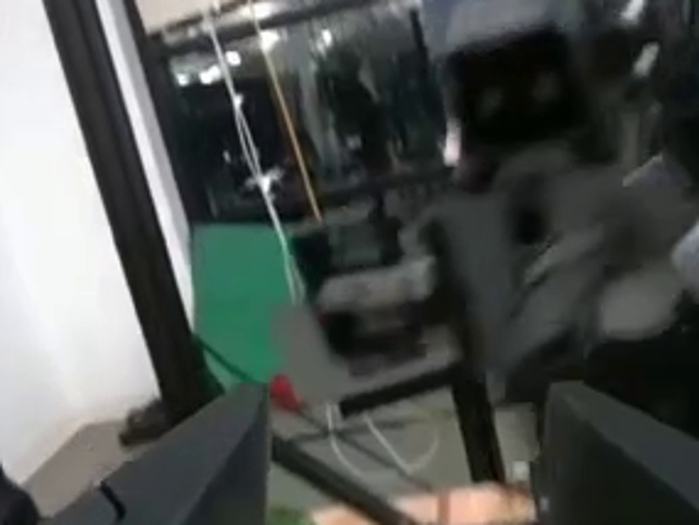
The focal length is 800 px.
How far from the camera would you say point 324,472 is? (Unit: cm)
76
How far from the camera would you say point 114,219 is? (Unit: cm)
72
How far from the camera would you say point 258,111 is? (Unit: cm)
416
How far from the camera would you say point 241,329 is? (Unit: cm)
364
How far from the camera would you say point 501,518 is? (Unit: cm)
86
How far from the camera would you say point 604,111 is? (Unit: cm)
26
